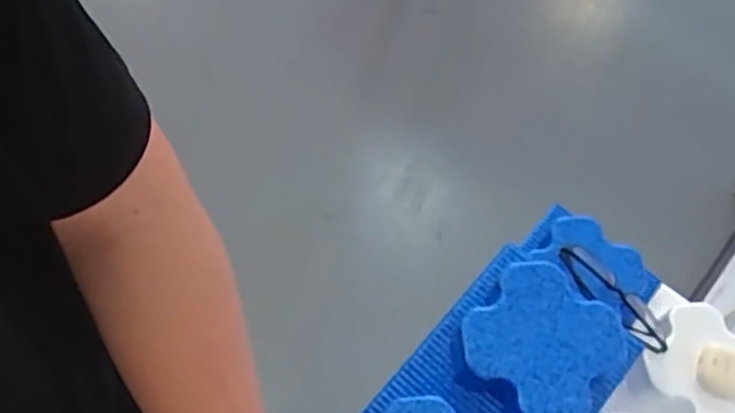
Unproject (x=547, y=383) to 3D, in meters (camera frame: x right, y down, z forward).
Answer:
(0.142, 0.140, 0.549)

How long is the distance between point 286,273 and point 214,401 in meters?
1.626

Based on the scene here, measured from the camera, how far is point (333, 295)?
1.943 meters

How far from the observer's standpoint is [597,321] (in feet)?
1.893

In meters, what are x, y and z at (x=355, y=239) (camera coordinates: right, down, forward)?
(-0.031, 0.089, 1.896)

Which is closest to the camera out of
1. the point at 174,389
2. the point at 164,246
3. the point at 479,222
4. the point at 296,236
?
the point at 164,246

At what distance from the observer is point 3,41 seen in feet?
0.912

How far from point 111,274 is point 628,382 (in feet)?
1.932

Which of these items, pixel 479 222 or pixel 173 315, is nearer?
pixel 173 315

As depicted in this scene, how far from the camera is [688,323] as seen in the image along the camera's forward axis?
2.444 feet

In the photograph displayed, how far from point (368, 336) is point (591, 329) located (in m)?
1.341

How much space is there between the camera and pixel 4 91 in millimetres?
285

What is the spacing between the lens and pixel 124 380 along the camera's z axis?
1.357 feet

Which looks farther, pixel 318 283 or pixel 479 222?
pixel 318 283

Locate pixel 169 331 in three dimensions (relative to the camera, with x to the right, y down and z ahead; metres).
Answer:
(-0.112, 0.070, 0.392)

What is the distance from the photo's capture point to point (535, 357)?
560 mm

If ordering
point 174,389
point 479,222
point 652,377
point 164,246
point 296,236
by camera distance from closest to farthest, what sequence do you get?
point 164,246, point 174,389, point 652,377, point 479,222, point 296,236

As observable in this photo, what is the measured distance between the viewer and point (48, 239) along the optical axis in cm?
35.7

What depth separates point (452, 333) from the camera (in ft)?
2.010

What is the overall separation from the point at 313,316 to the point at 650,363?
1.343 metres

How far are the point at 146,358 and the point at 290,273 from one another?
1634mm

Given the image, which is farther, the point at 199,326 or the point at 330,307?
the point at 330,307

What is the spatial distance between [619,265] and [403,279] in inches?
42.05
